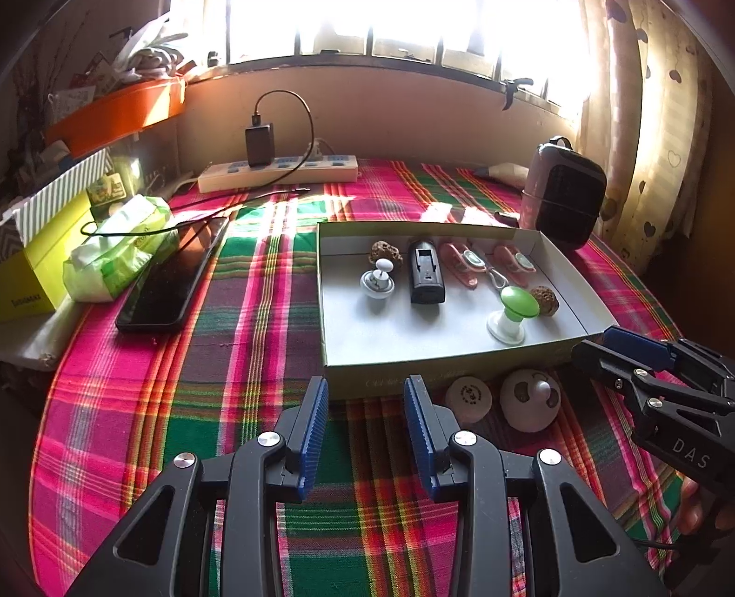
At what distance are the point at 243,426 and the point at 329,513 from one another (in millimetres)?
69

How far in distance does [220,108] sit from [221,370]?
1.746 feet

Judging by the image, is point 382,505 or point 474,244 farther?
point 474,244

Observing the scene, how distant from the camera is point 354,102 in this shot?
46.5cm

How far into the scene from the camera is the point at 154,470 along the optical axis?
10.8cm

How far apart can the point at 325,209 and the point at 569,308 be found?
29.0 cm

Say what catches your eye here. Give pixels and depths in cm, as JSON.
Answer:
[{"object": "box", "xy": [440, 367], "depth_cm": 14.6}]

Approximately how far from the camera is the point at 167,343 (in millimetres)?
175

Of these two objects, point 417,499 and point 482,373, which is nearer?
point 417,499

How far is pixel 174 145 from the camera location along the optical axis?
0.411m

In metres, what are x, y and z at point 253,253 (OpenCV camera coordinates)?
(-0.109, -0.044, 0.258)

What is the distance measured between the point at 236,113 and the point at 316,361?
53.3 centimetres

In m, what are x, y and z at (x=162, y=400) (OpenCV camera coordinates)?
(-0.133, 0.064, 0.143)

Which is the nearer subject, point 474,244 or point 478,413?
point 478,413

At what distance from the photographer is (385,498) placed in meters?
0.119

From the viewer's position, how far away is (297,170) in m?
0.385

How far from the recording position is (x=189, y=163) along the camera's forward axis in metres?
0.470

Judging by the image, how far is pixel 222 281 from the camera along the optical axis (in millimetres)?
228
